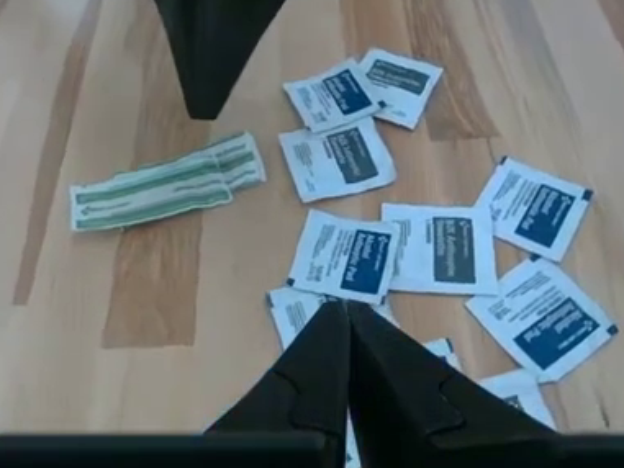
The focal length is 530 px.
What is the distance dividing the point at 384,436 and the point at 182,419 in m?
0.184

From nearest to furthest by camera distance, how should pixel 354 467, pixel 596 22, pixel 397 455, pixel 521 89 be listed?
1. pixel 397 455
2. pixel 354 467
3. pixel 521 89
4. pixel 596 22

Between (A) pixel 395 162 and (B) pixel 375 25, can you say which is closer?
(A) pixel 395 162

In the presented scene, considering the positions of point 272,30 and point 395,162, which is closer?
point 395,162

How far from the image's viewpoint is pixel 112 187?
0.996ft

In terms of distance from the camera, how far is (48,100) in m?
0.344

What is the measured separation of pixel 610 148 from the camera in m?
0.303

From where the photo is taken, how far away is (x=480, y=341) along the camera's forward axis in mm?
250

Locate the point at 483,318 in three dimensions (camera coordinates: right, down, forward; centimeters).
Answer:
(8.1, 4.0, 25.5)

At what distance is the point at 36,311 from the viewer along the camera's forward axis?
26.7cm

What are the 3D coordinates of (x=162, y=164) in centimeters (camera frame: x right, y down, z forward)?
(-8.8, -4.1, 31.0)

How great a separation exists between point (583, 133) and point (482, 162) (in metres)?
0.063

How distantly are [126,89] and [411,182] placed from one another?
195 mm

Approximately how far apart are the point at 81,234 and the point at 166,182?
0.180ft

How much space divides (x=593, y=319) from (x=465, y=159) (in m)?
0.107

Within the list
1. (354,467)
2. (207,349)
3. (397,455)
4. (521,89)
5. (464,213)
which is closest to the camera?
(397,455)

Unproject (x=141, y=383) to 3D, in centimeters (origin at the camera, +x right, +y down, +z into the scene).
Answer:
(-8.0, 7.0, 24.6)

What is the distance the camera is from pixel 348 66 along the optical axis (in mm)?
344

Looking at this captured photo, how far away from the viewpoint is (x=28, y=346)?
0.848 feet

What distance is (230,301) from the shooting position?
0.265 m

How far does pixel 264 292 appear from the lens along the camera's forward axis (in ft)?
0.877

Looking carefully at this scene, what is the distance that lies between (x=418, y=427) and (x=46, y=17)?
43.2 centimetres
